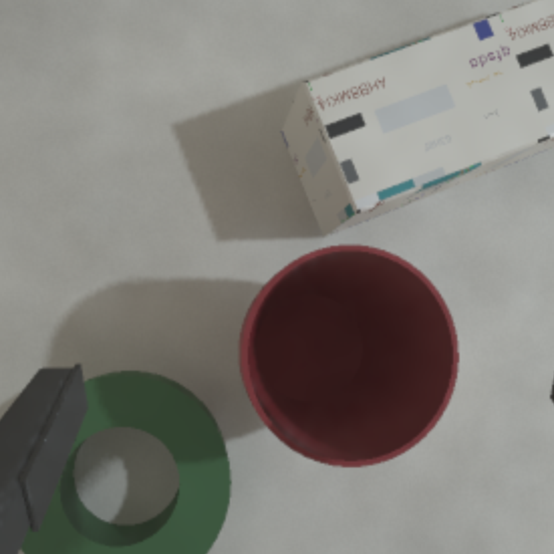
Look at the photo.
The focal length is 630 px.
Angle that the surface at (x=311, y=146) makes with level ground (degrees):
90 deg
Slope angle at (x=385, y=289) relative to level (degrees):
85 deg
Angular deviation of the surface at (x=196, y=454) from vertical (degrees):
90 deg
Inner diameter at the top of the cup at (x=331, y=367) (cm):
4.6 cm
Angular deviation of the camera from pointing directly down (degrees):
8 deg
